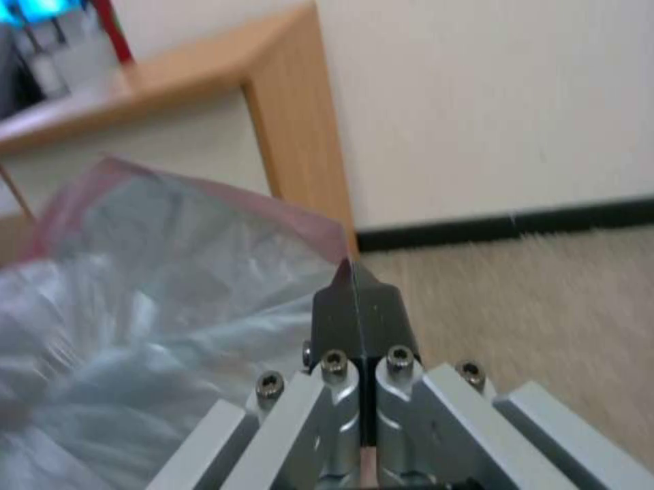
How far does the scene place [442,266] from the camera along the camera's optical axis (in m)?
0.75

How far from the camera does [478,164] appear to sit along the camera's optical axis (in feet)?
2.27

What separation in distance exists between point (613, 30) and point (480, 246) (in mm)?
362

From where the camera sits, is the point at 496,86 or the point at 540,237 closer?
the point at 496,86

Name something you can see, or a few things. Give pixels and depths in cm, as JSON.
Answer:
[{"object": "white wall", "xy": [510, 101], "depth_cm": 62.5}]

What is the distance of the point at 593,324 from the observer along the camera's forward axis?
0.58 metres

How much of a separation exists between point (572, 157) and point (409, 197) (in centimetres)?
31.7

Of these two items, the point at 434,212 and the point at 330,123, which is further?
the point at 434,212

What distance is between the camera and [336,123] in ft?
2.18

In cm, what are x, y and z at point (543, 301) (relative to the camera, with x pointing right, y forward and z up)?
(40.6, 63.5, -7.3)

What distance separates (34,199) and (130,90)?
0.20m

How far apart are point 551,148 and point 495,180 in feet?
0.35

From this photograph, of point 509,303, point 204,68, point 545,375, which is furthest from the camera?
point 509,303

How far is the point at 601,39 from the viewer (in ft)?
1.83

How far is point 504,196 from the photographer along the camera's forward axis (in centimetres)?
71.3

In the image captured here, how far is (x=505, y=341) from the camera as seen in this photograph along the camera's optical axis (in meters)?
0.60

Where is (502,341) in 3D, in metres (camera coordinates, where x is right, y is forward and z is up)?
(0.310, 0.601, -0.125)

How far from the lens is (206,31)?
0.66 meters
